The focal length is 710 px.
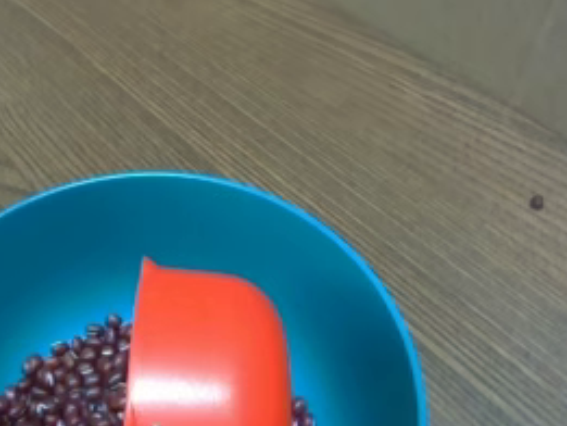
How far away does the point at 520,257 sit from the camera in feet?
1.237

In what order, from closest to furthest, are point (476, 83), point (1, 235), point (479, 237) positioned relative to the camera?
1. point (1, 235)
2. point (479, 237)
3. point (476, 83)

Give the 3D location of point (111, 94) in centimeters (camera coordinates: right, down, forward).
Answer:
(-11.1, -7.7, 44.7)

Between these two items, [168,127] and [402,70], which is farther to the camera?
[402,70]

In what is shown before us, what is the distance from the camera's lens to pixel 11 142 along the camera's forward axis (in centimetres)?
41.3

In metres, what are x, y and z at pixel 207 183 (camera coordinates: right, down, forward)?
(-0.028, -0.010, 0.254)

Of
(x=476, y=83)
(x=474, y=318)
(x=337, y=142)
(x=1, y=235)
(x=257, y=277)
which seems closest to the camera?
(x=1, y=235)

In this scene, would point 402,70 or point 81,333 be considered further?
point 402,70

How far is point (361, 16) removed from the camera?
507 millimetres

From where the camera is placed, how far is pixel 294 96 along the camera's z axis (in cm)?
45.2

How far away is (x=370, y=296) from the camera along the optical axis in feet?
0.748

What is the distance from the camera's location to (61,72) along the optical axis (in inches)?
18.13

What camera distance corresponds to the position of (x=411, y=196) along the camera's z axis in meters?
0.400

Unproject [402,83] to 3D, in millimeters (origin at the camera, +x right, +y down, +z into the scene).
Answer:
(71, -80, 464)

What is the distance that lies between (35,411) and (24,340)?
3.2 centimetres

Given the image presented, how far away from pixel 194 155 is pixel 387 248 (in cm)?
12.2

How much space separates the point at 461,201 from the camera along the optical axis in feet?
1.312

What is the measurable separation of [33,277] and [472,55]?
305 mm

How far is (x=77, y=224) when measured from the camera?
258 mm

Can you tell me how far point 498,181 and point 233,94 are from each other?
161 mm

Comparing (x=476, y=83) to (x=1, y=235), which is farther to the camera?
(x=476, y=83)

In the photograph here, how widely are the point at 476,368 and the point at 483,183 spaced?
0.379 ft

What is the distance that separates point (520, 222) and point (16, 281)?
25.8 cm
